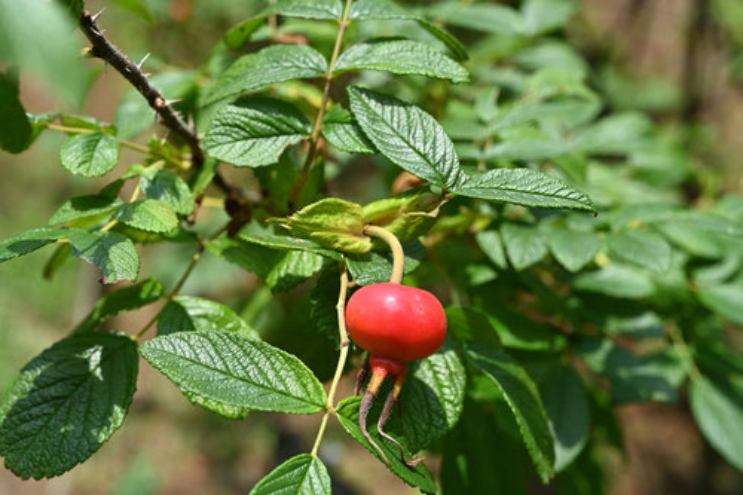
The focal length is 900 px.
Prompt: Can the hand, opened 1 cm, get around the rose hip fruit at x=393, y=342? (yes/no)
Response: no

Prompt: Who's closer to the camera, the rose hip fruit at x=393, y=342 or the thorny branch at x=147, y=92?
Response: the rose hip fruit

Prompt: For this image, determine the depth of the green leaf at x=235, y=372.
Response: around 22.3 cm

